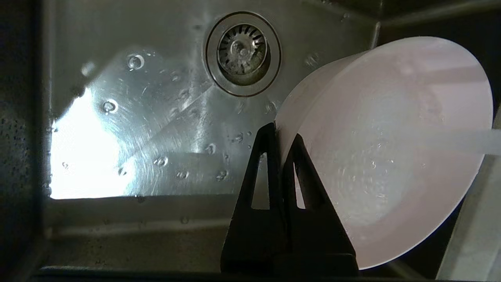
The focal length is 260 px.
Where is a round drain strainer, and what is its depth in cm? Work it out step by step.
Pixel: (242, 48)
Opposite edges: (225, 17), (261, 91)
Size in pixels = √((261 − 225)² + (91 − 17)²) = 82 px
Physical size ≈ 11.8 cm
Depth = focal length × physical size ÷ size in pixels = 260 × 11.8 ÷ 82 = 37.4 cm
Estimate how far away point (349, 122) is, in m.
0.167
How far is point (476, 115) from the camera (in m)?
0.145
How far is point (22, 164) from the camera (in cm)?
26.2
